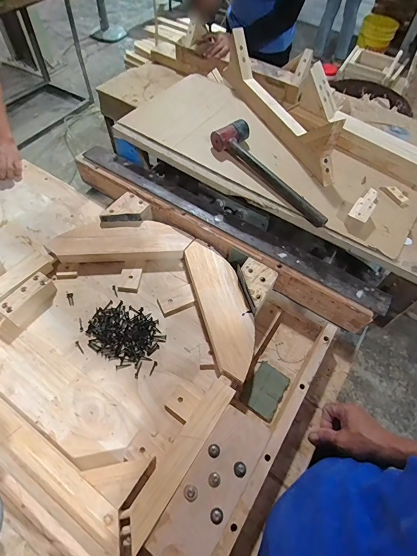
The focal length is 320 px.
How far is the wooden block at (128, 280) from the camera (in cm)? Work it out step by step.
Endpoints: (117, 283), (139, 283)
Actual size ≈ 5.0 cm
Size in the image = 139 − 117 = 22 px
Depth = focal length × actual size / size in the image = 320 × 5.0 / 22 = 72.7 cm
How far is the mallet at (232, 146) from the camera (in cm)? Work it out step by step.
Endpoints: (231, 122), (320, 227)
Actual size ≈ 29.2 cm
Size in the image = √((320 − 231)² + (227 − 122)²) = 138 px
Depth = focal length × actual size / size in the image = 320 × 29.2 / 138 = 67.7 cm
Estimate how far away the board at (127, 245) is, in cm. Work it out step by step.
Endpoints: (46, 246), (192, 239)
Actual size ≈ 34.7 cm
Size in the image = √((192 − 46)² + (246 − 239)²) = 146 px
Depth = focal length × actual size / size in the image = 320 × 34.7 / 146 = 76.1 cm
